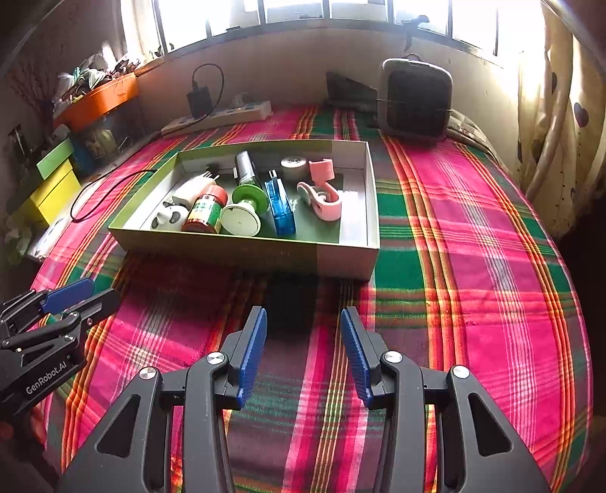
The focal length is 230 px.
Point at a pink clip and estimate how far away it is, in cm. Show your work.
Pixel: (322, 197)
Edges: (301, 196), (334, 188)
Size in the image = √((334 - 301)² + (196 - 188)²) = 34 px
True size ≈ 3.0 cm
Distance = focal length × true size / size in the image = 230 × 3.0 / 34 = 20.3 cm
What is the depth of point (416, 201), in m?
0.21
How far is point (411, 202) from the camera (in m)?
0.21
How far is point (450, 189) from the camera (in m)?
0.22
